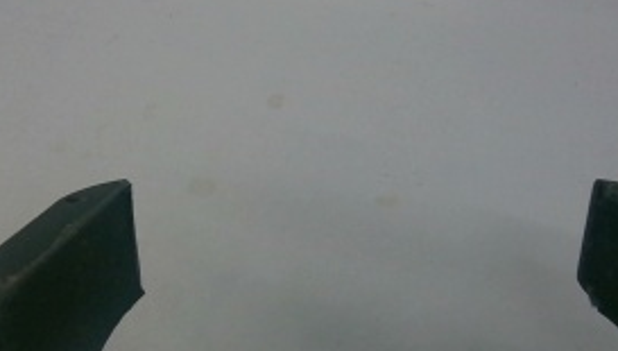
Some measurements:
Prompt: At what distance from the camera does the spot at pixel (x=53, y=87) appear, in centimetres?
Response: Approx. 20.1 centimetres

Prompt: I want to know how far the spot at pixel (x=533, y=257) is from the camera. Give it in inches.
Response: Approx. 5.1 inches

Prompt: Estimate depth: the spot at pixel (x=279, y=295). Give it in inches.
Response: Approx. 5.2 inches

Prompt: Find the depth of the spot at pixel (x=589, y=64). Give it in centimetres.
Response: Approx. 17.0 centimetres

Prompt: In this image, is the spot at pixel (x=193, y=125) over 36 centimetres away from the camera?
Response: No

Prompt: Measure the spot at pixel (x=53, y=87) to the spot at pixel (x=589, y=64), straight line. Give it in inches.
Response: Approx. 8.1 inches

